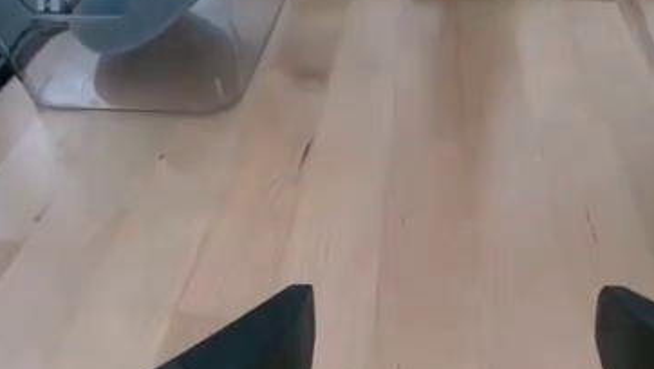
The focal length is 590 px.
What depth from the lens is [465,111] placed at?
38.6 centimetres

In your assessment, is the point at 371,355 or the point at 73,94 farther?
the point at 73,94

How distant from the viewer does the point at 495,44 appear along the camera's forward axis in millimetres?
452

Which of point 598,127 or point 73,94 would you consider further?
point 73,94

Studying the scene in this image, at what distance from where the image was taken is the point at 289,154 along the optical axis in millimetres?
363

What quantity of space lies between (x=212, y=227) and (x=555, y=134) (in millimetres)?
213

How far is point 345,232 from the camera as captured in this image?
0.309 m

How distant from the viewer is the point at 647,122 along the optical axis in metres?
0.364

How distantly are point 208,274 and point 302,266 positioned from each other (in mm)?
46

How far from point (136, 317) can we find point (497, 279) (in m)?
0.170

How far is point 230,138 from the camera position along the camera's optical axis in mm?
381

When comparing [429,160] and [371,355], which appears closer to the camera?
[371,355]

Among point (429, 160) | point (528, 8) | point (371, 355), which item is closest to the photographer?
point (371, 355)

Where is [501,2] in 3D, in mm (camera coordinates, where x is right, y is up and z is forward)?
(151, 156, 506)

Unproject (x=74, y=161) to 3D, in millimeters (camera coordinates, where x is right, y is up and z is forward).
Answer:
(-148, 12, 374)

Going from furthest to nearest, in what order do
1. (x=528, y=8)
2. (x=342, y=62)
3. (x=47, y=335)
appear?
(x=528, y=8) > (x=342, y=62) > (x=47, y=335)

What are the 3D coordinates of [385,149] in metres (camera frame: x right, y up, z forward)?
(0.037, 0.021, 0.361)

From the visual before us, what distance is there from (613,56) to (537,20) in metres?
0.075

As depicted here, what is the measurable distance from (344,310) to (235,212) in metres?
0.091

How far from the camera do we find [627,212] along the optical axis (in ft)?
0.997

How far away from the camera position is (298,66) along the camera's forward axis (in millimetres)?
442

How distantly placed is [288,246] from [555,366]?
14.2 centimetres

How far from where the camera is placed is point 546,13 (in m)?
0.484
